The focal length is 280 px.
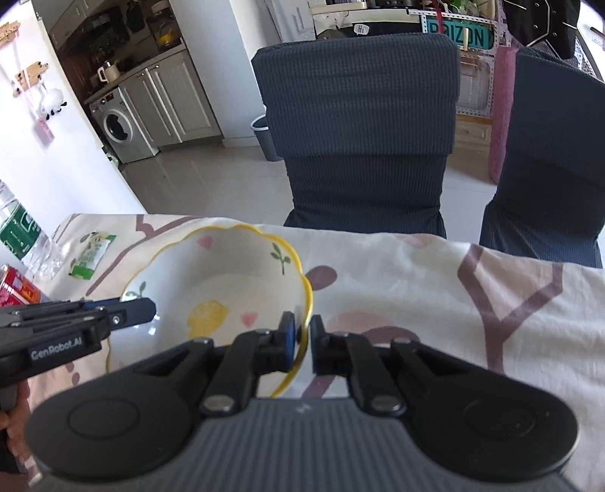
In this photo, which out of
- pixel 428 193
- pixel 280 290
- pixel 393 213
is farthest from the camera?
pixel 393 213

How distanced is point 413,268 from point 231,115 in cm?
195.4

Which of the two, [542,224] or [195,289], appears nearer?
[195,289]

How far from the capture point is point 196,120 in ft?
6.23

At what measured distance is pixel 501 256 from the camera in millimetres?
175

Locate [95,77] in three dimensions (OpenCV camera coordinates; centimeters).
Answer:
(-207.1, -180.8, 174.8)

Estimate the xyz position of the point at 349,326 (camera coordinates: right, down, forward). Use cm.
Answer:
(3.0, 4.4, 17.6)

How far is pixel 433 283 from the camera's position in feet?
0.58

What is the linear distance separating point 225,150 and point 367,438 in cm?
217.8

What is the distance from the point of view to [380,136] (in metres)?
0.50

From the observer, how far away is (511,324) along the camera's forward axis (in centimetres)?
14.4

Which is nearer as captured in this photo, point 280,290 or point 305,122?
point 280,290

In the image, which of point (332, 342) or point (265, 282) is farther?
point (265, 282)

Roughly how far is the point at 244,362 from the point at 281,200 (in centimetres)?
140.7

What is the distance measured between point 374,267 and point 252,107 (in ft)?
5.93

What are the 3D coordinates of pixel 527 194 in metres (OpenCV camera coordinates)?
(0.556, -0.159, 0.514)

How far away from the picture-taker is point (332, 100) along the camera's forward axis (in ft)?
1.52

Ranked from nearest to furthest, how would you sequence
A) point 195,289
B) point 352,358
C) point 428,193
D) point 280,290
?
point 352,358 < point 280,290 < point 195,289 < point 428,193

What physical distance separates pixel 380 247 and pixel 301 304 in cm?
9.5

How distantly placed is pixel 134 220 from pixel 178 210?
1.44 metres

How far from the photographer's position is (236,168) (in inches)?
69.05

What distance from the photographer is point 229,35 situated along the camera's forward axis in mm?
1247

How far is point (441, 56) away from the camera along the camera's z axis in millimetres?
338
